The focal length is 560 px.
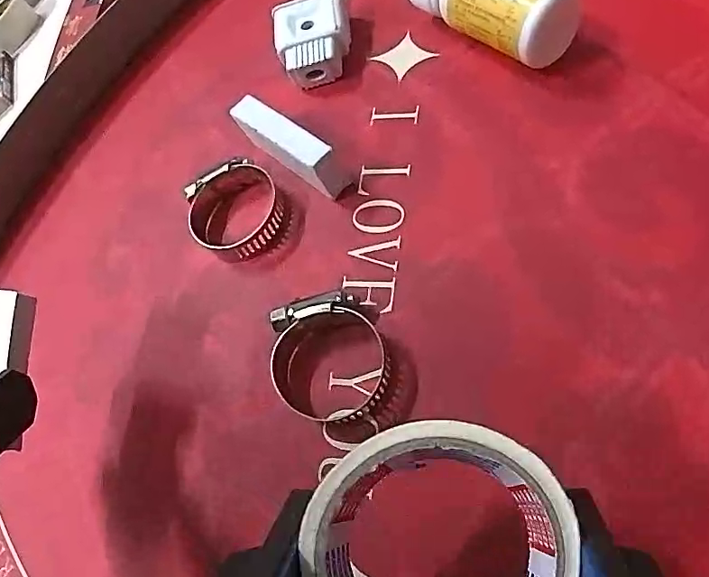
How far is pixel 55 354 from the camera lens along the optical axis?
0.216m

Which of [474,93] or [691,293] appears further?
[474,93]

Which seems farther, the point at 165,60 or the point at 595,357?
the point at 165,60

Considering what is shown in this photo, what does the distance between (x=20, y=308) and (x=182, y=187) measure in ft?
0.297

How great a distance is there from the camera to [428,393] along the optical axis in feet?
0.537

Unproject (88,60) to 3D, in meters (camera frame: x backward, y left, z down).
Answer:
(-0.247, 0.139, -0.119)

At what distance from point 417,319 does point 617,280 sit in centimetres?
6.4

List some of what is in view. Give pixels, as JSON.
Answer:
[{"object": "white tape roll", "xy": [439, 464]}]

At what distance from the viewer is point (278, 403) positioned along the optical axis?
0.177 meters

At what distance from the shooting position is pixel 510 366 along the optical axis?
16.0 cm

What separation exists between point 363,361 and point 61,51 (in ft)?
0.839

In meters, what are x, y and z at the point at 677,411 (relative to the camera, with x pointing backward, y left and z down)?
(-0.140, -0.094, 0.034)

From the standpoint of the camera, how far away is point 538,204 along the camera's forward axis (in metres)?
0.175

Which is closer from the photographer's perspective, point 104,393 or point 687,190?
point 687,190

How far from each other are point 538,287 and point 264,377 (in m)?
0.093

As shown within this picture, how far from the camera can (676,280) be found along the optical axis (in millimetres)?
153

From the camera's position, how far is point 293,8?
0.219m

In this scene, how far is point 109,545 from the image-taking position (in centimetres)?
17.9
